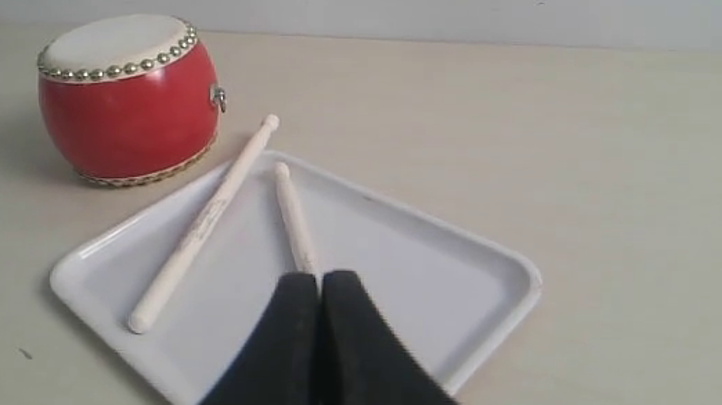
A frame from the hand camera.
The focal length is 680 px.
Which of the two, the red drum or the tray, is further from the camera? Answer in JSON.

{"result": "red drum"}

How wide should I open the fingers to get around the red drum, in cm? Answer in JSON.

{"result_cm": 13}

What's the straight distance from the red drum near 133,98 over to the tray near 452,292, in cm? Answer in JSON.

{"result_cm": 26}

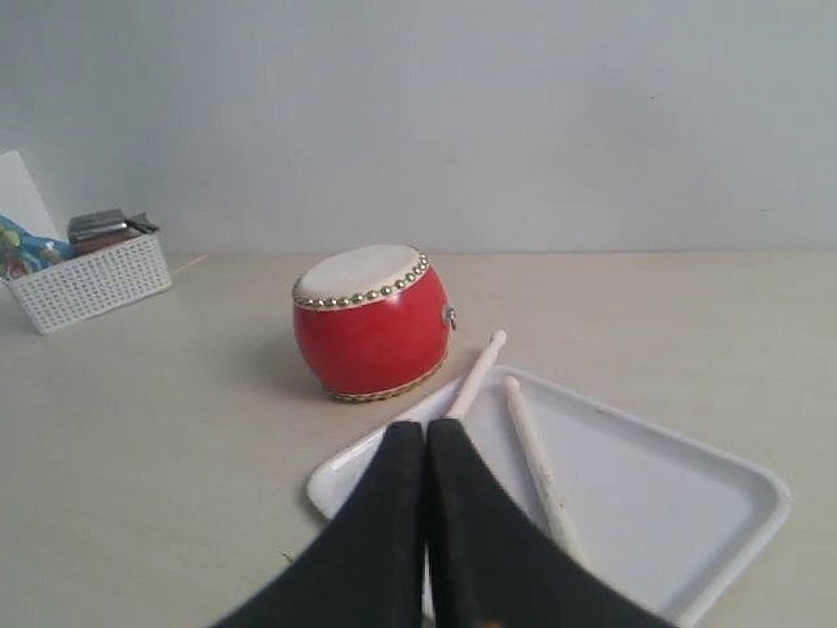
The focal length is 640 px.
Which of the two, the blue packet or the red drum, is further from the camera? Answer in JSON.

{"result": "blue packet"}

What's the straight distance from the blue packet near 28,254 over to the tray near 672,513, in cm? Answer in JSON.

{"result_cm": 91}

